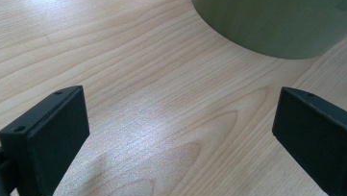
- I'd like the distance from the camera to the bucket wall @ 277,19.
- 6.3 inches
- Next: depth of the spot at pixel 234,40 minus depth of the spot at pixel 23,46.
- 1.4 inches
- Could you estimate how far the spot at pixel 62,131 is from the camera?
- 2.9 inches
